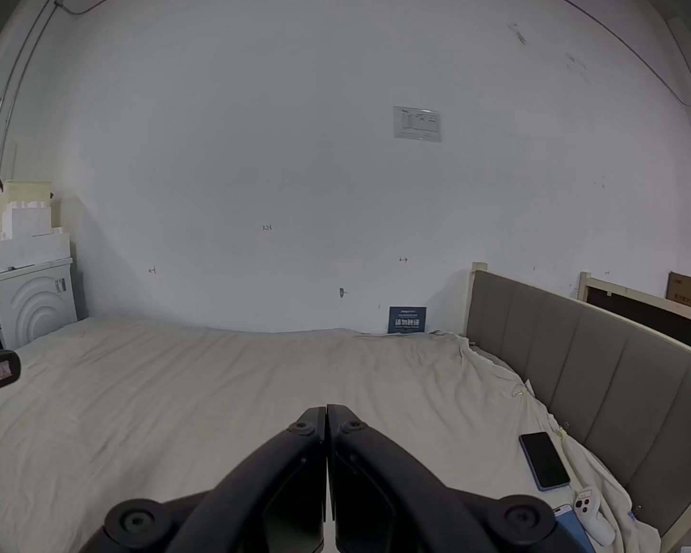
**Question:** Which is more close to camera, pixel x=436, y=396 or pixel x=119, y=192? Tell me briefly.
**Answer:** Pixel x=436, y=396 is nearer the lens.

**Question:** Camera distance of pixel x=301, y=122? Tell me briefly.
**Answer:** It's roughly 43.2 inches from the lens.

**Question:** Which one is more distant from the lens: pixel x=337, y=429 or pixel x=399, y=283? Tell me briefly.
**Answer:** Pixel x=399, y=283.

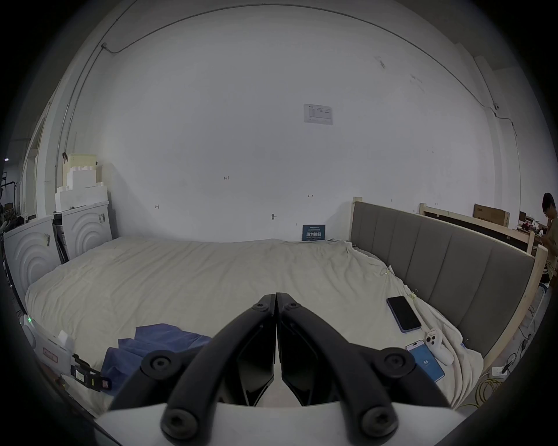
**Question:** Which is more close to camera, pixel x=178, y=268 or pixel x=401, y=340? Tell me briefly.
**Answer:** Pixel x=401, y=340 is nearer the lens.

**Question:** Camera distance of pixel x=180, y=198? Tell me briefly.
**Answer:** It's roughly 44.9 inches from the lens.

**Question:** Which one is more distant from the lens: pixel x=214, y=272 or pixel x=383, y=125? Tell me briefly.
**Answer:** Pixel x=383, y=125.

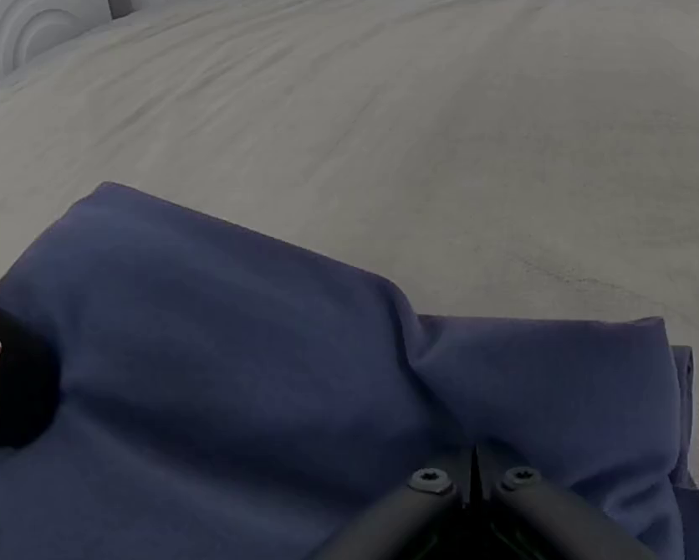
**Question:** Which is more close to camera, pixel x=464, y=108 or pixel x=653, y=449? Tell me briefly.
**Answer:** Pixel x=653, y=449 is nearer the lens.

**Question:** Camera distance of pixel x=224, y=138? Tell me briefly.
**Answer:** It's roughly 12.4 inches from the lens.

**Question:** Which one is more distant from the lens: pixel x=216, y=310 or pixel x=503, y=84? Tell me briefly.
**Answer:** Pixel x=503, y=84.

